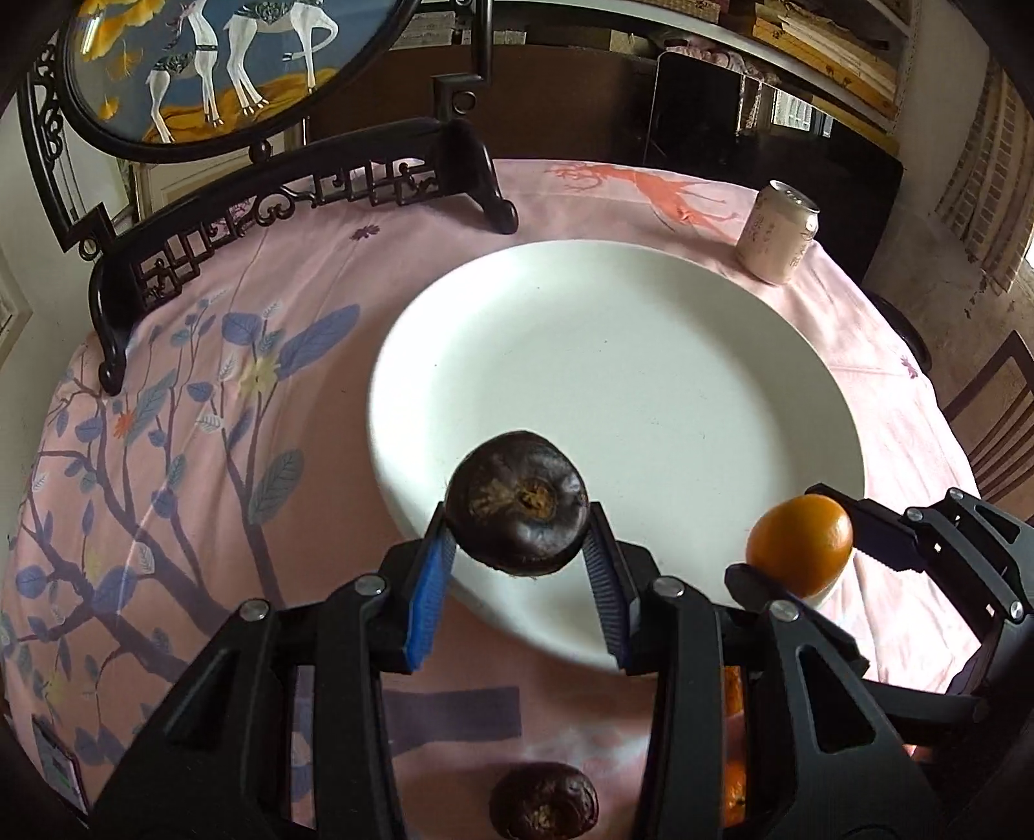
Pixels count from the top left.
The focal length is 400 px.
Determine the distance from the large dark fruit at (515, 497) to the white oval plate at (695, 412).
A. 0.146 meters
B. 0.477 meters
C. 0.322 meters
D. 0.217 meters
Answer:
A
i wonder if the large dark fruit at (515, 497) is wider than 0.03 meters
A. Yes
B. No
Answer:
A
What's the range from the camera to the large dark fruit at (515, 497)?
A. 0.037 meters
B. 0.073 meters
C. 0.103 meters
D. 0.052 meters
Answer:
C
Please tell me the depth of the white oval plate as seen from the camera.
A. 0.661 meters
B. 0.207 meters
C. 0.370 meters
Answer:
B
